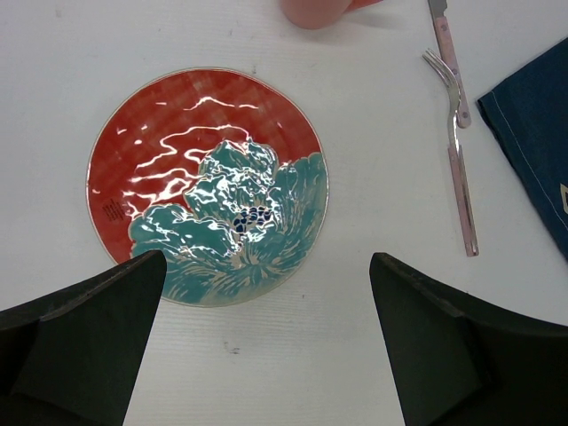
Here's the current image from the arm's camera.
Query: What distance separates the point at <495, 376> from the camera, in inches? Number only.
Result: 2.5
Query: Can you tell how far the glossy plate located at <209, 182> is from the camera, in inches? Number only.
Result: 12.8
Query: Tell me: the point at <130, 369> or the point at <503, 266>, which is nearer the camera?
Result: point at <130, 369>
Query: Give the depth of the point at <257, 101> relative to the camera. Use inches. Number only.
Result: 12.6
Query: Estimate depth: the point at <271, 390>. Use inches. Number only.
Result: 13.4
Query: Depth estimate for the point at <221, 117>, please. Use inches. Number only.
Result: 12.7
